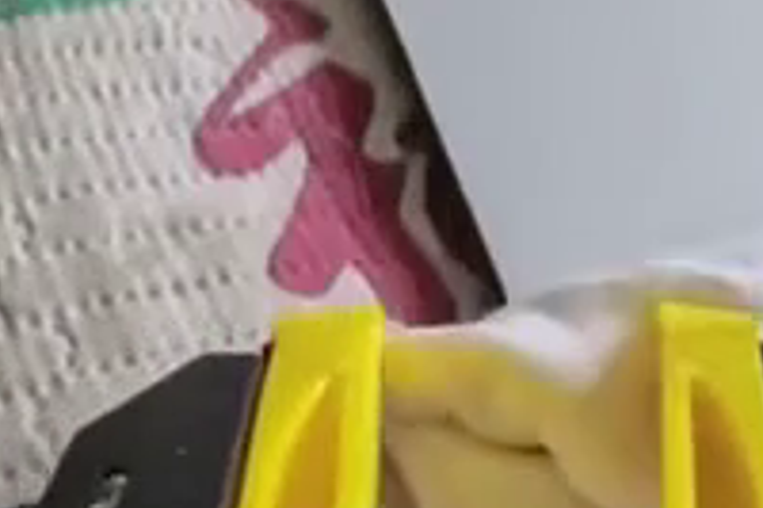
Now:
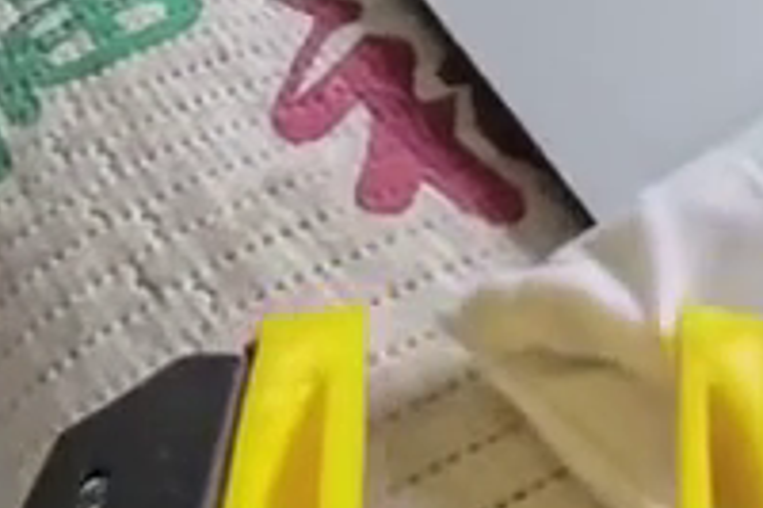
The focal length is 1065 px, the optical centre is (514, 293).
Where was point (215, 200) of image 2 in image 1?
[104, 222]
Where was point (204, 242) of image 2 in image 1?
[78, 273]
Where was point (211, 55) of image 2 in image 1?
[144, 37]
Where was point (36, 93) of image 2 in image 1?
out of view
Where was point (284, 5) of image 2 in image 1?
out of view
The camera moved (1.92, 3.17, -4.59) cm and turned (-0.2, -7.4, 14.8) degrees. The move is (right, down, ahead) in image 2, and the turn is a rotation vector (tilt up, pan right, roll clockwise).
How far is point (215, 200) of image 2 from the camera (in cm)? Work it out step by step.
Match in image 1: (104, 222)
Lens distortion: too large to triangulate
Depth ≈ 31.8 cm
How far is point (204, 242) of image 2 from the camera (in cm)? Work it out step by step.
Match in image 1: (78, 273)
Lens distortion: too large to triangulate
Depth ≈ 30.8 cm
